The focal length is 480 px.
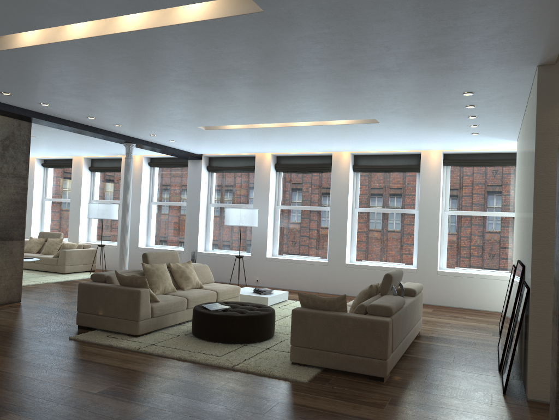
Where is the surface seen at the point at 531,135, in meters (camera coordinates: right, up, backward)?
(2.53, 0.74, -4.87)

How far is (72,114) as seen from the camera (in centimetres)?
748

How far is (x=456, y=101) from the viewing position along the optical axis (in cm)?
573

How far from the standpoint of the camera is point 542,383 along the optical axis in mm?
4263

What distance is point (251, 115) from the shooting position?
6.98 metres

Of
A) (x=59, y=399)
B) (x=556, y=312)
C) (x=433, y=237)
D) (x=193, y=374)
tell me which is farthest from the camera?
(x=433, y=237)

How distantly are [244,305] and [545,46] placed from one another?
4.49 m

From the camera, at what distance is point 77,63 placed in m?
4.95

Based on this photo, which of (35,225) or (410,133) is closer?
(410,133)

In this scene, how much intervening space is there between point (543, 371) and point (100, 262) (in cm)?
996

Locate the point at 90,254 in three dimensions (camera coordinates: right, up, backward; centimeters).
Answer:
(-472, -111, -1209)

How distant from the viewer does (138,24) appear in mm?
3980

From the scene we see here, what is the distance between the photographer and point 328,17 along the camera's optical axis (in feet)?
11.7

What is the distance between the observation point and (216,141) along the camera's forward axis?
373 inches

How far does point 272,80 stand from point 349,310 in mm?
2740

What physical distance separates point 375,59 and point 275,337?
3.55 m

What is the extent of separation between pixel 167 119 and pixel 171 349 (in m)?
3.74

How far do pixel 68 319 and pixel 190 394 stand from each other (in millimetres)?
3430

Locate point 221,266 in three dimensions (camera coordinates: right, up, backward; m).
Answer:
(-1.36, -1.33, -11.36)

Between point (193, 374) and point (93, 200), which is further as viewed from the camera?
point (93, 200)

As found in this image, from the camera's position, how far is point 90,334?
582 centimetres

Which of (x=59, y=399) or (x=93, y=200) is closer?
(x=59, y=399)

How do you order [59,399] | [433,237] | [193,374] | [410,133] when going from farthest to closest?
[433,237], [410,133], [193,374], [59,399]
